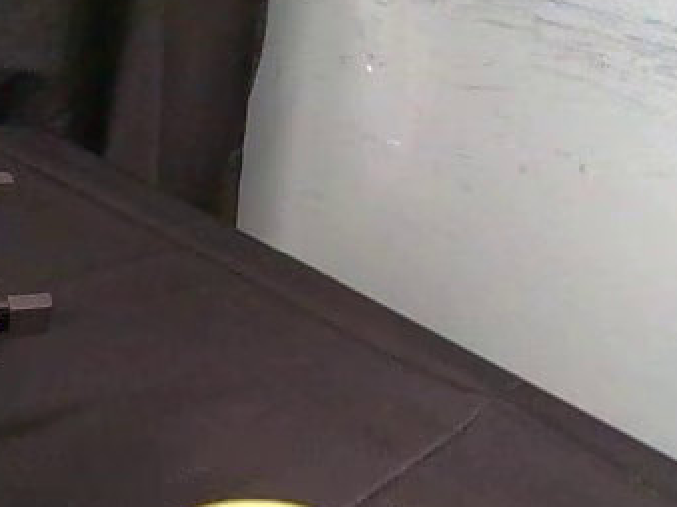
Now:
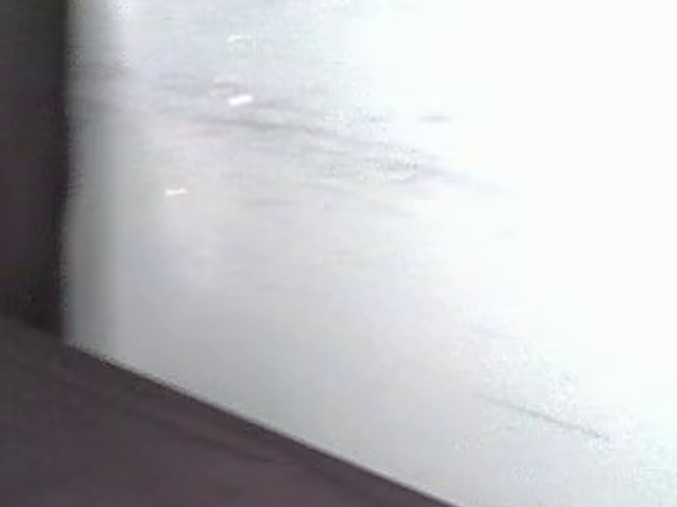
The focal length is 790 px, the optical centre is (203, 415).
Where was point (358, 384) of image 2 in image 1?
[558, 307]
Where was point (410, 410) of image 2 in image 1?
[618, 343]
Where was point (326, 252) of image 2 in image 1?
[545, 150]
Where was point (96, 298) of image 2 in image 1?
[265, 185]
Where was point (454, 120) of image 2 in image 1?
out of view
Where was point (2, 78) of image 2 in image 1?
out of view
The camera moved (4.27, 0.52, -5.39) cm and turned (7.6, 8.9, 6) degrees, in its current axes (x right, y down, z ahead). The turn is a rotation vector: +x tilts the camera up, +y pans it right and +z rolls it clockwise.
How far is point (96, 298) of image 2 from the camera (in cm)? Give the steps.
Same point in image 1: (265, 185)
Lens distortion: small
Corrected for the turn = (265, 185) rotated by (-7.6, -8.9, -6) degrees = (124, 296)
Parallax in x = 124 - 96 = 28 px
Pixels from centre = 124 - 203 = -79 px
Depth = (focal length · move right - pixels from centre · move ahead) / parallax = (790 · 4.27 - (-79) · (-5.39)) / 28 = (3373.3 - 425.81) / 28 = 2947.49 / 28 = 105.3 cm
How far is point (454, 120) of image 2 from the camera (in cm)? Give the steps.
Same point in image 1: out of view, so can't triangulate
Estimated depth ≈ 67.5 cm
